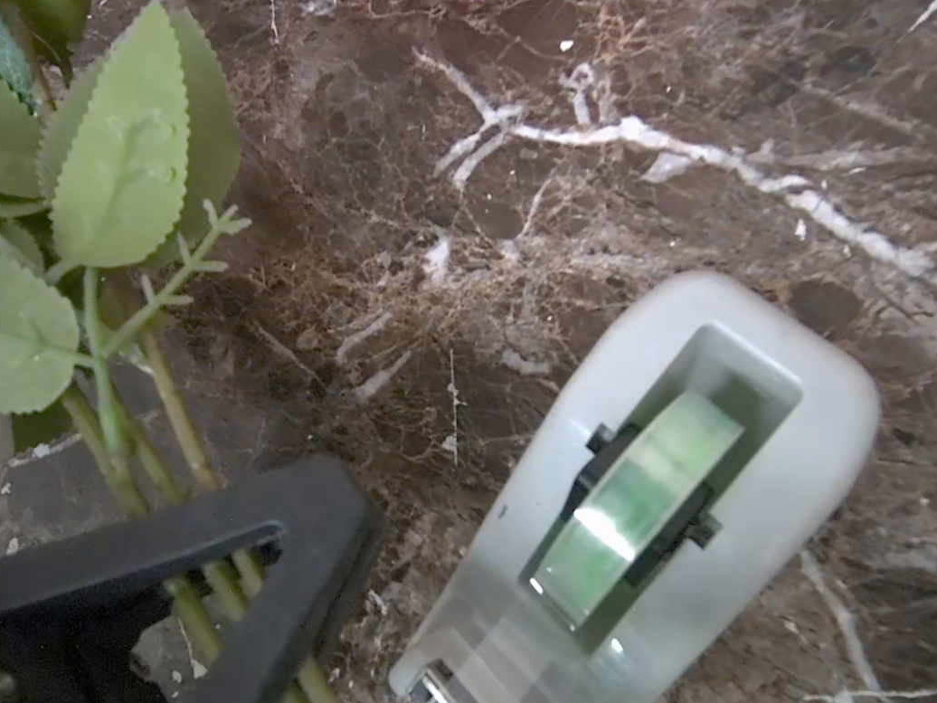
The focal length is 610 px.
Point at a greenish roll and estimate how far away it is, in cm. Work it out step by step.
Position in the image: (691, 434)
Opposite edges: (550, 601), (714, 406)
Size in pixels = sqrt((714 - 550)^2 + (601 - 406)^2) = 255 px
True size ≈ 4.6 cm
Depth = focal length * true size / size in pixels = 610 * 4.6 / 255 = 11.0 cm
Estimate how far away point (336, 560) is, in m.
0.104
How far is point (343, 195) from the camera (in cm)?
22.0
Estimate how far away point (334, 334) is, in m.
0.211
